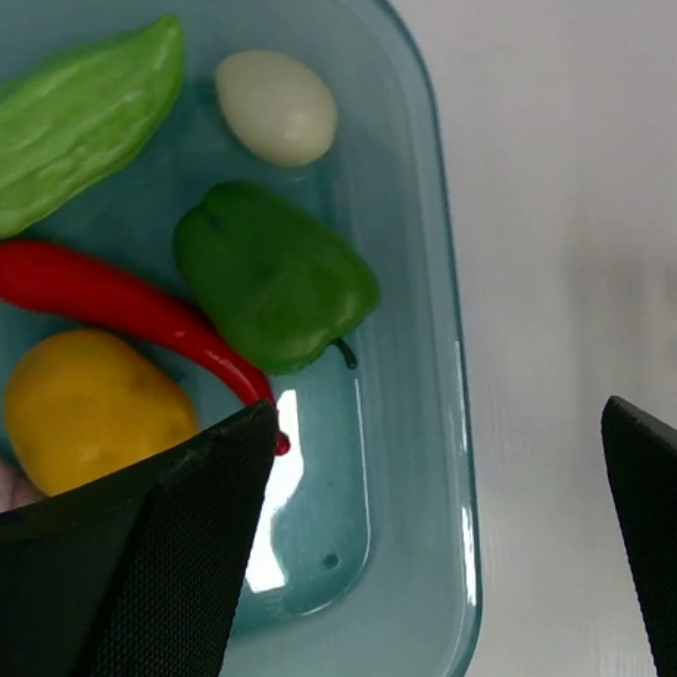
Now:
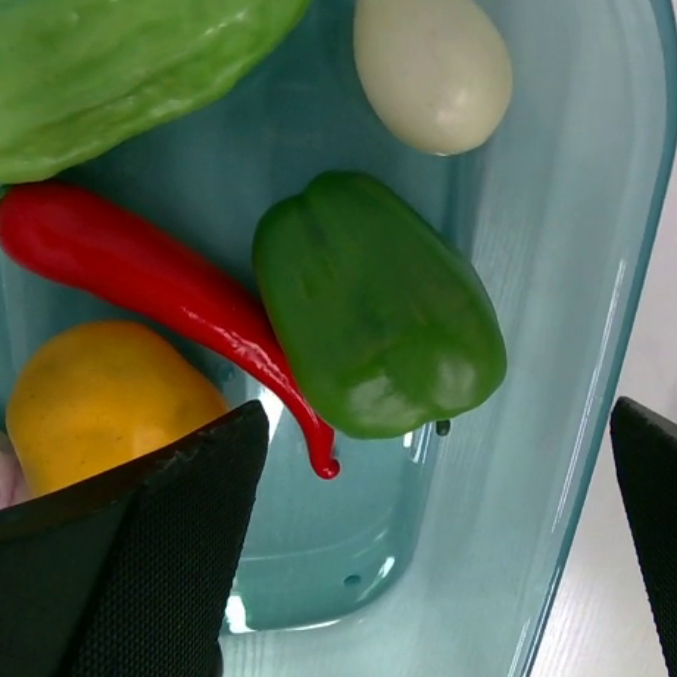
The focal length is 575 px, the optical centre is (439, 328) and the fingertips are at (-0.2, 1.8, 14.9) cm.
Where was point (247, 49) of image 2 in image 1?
[144, 112]
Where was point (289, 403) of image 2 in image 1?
[228, 377]
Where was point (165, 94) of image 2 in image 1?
[92, 151]
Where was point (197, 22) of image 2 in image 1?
[106, 99]
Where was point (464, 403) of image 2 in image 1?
[352, 319]
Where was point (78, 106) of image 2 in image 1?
[32, 167]
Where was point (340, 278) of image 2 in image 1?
[236, 245]
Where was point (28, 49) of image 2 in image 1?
out of view
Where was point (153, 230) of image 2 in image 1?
[101, 261]
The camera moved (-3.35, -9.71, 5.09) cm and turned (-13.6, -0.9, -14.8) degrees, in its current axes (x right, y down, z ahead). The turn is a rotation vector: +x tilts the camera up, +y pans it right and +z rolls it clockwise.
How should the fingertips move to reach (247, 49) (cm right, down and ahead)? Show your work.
In image 1: (144, 112)
Lens distortion: small
With the camera's turn undone = (144, 112) rotated by (13.6, 0.9, 14.8) degrees = (205, -141)
Parallax in y = -141 - 49 = -190 px
Pixels from centre = -141 - 328 = -469 px
Depth = (focal length * move down - pixels from centre * move ahead) / parallax = (575 * (-9.71) - (-469) * 5.09) / (-190) = (-5583.25 - (-2387.21)) / (-190) = -3196.04 / (-190) = 16.8 cm
Right of the camera = (x - centre x) * depth / focal length = (247 - 439) * 16.8 / 575 = -5.6 cm
Down from the camera = (y - centre y) * depth / focal length = (49 - 328) * 16.8 / 575 = -8.2 cm
From the fingertips = (right, down, depth) - fingertips = (-5.6, -8.2, 16.8) - (-0.2, 1.8, 14.9) = (-5.4, -10.0, 1.9) cm
Would closing now pinch that exact spot? no
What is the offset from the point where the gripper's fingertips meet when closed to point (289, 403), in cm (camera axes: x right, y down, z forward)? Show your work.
In image 1: (228, 377)
Lens distortion: small
With the camera's turn undone = (228, 377) rotated by (13.6, 0.9, 14.8) degrees = (246, 186)
Parallax in y = 186 - 403 = -217 px
Pixels from centre = 186 - 328 = -142 px
Depth = (focal length * move down - pixels from centre * move ahead) / parallax = (575 * (-9.71) - (-142) * 5.09) / (-217) = (-5583.25 - (-722.78)) / (-217) = -4860.47 / (-217) = 22.4 cm
Right of the camera = (x - centre x) * depth / focal length = (289 - 439) * 22.4 / 575 = -5.8 cm
Down from the camera = (y - centre y) * depth / focal length = (403 - 328) * 22.4 / 575 = 2.9 cm
From the fingertips = (right, down, depth) - fingertips = (-5.8, 2.9, 22.4) - (-0.2, 1.8, 14.9) = (-5.6, 1.1, 7.5) cm
Would closing now pinch that exact spot? no
